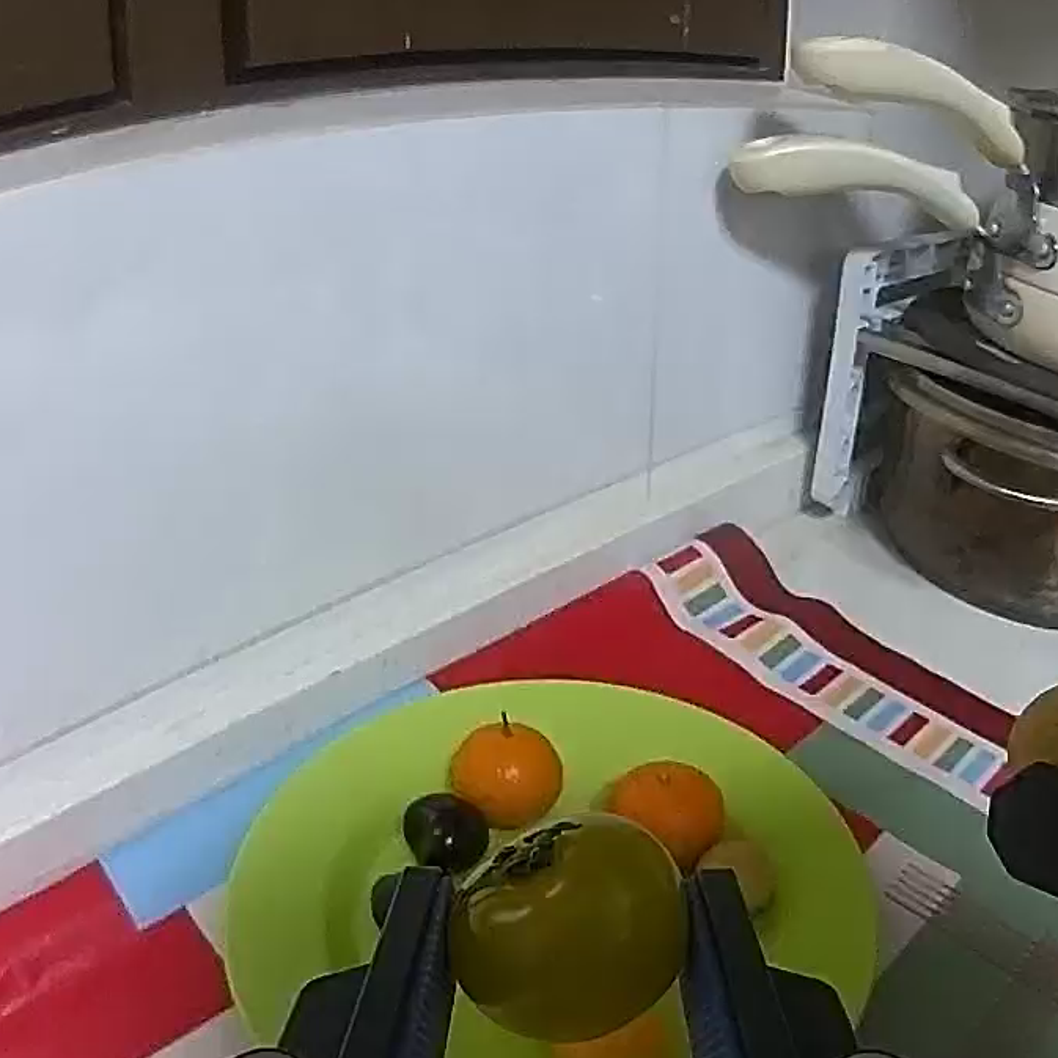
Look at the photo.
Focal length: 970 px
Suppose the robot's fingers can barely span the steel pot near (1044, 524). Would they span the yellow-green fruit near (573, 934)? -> yes
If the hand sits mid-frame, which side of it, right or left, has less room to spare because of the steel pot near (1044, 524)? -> right
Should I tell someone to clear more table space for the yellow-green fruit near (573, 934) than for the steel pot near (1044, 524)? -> no
